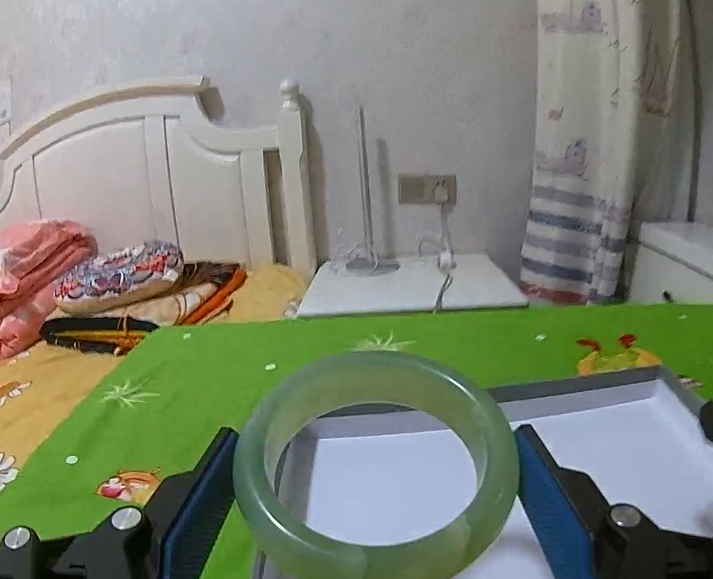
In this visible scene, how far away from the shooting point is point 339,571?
0.076 metres

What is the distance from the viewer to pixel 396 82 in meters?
1.106

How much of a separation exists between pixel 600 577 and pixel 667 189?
2.946 feet

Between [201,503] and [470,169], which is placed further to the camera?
[470,169]

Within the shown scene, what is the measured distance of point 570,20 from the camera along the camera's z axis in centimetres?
76.1

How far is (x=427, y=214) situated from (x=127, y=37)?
1185 millimetres

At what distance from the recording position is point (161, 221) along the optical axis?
125.1 centimetres

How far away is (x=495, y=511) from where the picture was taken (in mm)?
84

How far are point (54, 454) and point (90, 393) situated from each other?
0.316ft

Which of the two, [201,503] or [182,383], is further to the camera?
[182,383]

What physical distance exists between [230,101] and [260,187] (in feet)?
0.963

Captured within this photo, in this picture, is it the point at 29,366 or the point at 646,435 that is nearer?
the point at 646,435

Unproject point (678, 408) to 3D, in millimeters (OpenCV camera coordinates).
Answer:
(235, 82, 232)

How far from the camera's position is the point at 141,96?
43.51 inches

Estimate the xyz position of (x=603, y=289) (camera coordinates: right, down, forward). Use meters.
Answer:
(0.484, -0.009, 0.727)

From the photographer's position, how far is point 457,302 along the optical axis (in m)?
0.882

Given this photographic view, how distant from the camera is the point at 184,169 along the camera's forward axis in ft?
3.899
